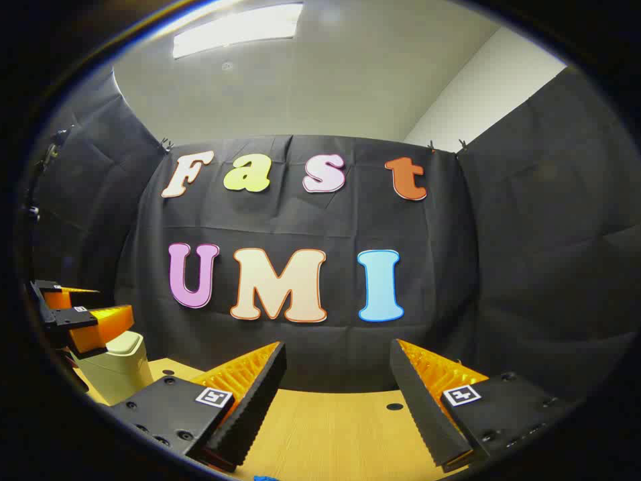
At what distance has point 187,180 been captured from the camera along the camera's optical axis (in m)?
0.98

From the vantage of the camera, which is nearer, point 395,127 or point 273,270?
point 273,270

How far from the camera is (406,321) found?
2.302 ft

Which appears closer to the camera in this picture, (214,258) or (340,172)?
(214,258)

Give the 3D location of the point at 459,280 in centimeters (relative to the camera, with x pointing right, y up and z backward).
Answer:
(57.0, -17.4, -76.4)

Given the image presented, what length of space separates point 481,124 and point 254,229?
61.41 inches

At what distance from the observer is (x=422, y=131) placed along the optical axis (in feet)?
6.19

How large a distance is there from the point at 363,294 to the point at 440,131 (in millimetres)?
1789

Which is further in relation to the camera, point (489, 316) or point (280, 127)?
point (280, 127)

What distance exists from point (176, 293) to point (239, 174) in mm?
675

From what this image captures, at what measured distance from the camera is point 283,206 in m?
0.93

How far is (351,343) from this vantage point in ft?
2.23

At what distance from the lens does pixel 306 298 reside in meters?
0.75

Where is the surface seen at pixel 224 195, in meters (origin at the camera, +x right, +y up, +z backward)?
(-0.439, 0.243, -0.936)

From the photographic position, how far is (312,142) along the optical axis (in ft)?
3.55

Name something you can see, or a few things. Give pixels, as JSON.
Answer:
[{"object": "bin", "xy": [115, 368]}, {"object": "desktop", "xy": [326, 429]}, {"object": "blue scrap", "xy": [266, 480]}]

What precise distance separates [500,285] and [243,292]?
1.01m

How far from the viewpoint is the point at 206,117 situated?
2.01 metres
